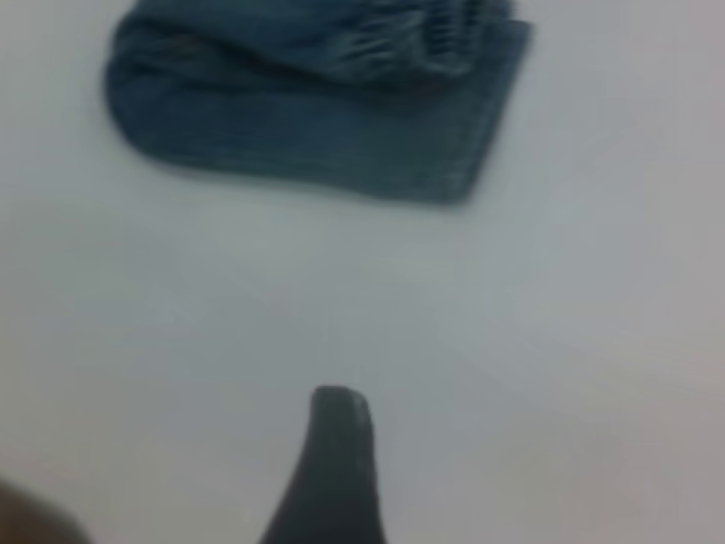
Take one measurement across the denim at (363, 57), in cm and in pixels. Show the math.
Real span ≈ 27.5 cm
Edges: (129, 14), (510, 84)
Apparent span = √((510 − 129)² + (84 − 14)²) = 387 px
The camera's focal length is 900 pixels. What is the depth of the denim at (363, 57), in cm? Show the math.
Distance = focal length × real span / apparent span = 900 × 27.5 / 387 = 64.0 cm
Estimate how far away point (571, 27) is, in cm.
69.0
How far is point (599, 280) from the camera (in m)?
0.550
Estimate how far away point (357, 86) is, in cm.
61.9
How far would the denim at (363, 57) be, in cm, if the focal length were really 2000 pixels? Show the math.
Distance = focal length × real span / apparent span = 2000 × 27.5 / 387 = 142.1 cm
